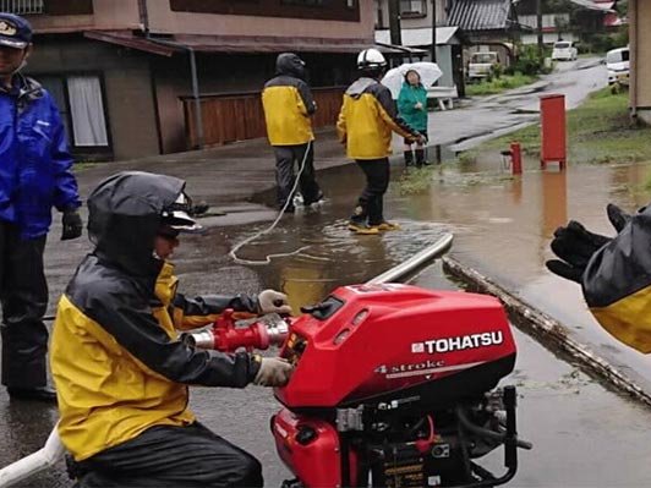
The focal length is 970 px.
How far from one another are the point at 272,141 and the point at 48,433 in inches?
289

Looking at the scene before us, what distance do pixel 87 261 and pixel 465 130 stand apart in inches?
880

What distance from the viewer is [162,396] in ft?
11.2

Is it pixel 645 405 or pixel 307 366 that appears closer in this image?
pixel 307 366

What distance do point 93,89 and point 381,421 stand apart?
1986 cm

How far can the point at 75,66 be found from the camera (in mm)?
21817

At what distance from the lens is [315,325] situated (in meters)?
3.38

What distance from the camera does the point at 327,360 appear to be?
322 cm

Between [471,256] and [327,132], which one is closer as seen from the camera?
[471,256]

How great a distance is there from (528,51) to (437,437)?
62.2 metres

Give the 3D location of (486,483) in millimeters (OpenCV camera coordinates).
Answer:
(569, 848, 3436)

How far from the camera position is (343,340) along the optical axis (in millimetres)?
3213

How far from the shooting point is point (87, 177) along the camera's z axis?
17811 millimetres

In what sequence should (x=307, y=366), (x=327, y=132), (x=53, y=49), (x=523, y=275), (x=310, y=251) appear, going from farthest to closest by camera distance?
(x=327, y=132), (x=53, y=49), (x=310, y=251), (x=523, y=275), (x=307, y=366)

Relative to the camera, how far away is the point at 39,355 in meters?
5.40

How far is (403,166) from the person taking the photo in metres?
16.8

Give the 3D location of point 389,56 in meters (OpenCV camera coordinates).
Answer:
(2.29, -6.67, 34.61)

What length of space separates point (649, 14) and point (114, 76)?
11.5 metres

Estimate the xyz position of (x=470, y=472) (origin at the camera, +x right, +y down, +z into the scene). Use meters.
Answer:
(0.52, 0.82, 3.47)

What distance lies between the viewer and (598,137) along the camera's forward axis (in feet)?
63.2

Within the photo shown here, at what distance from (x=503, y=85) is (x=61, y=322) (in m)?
48.3

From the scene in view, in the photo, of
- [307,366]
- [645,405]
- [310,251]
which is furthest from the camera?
[310,251]

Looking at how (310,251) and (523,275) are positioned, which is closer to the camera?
(523,275)
